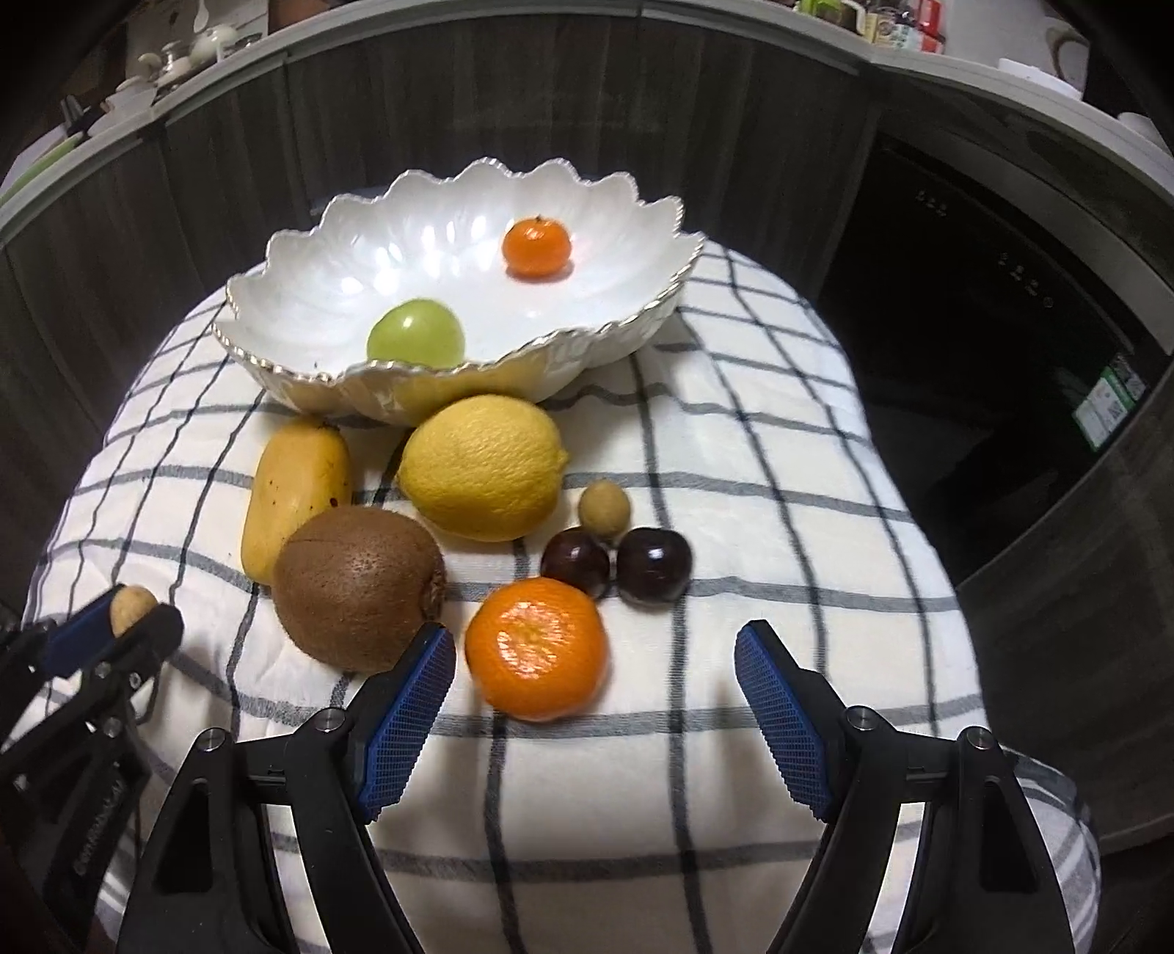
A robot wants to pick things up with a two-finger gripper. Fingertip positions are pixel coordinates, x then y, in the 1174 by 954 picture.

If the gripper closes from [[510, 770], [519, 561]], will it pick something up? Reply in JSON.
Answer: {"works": true}

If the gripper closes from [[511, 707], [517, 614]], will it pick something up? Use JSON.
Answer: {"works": false, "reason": "too_narrow"}

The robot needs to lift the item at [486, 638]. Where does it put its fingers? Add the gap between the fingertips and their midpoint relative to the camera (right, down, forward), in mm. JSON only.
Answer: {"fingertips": [[441, 675], [633, 641]], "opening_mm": 67, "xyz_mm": [-19, 52, 145]}

